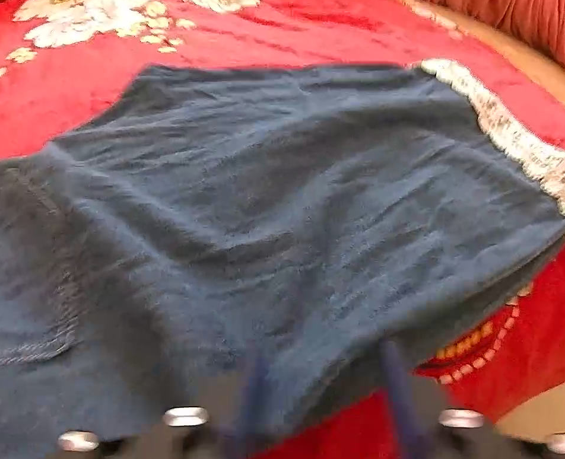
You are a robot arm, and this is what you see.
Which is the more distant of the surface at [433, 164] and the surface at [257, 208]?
That would be the surface at [433, 164].
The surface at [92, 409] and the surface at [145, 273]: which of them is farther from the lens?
The surface at [145, 273] is further.
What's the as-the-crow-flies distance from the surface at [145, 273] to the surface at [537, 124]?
Looks like 37.6 cm.
